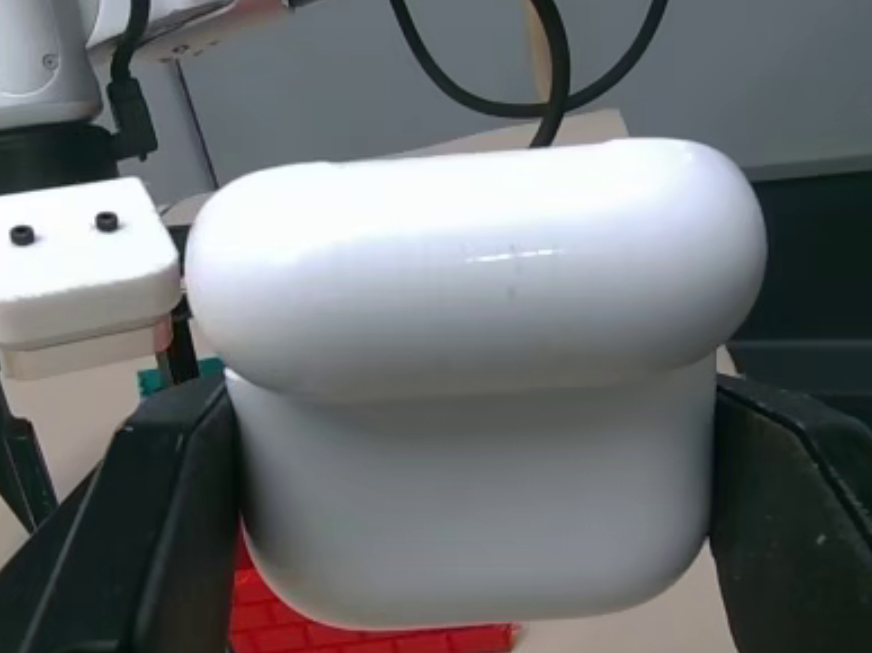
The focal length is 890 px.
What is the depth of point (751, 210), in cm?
7.7
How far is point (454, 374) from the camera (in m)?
0.08
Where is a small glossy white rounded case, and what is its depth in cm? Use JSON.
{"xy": [463, 341], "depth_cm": 7.6}
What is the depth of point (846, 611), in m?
0.07
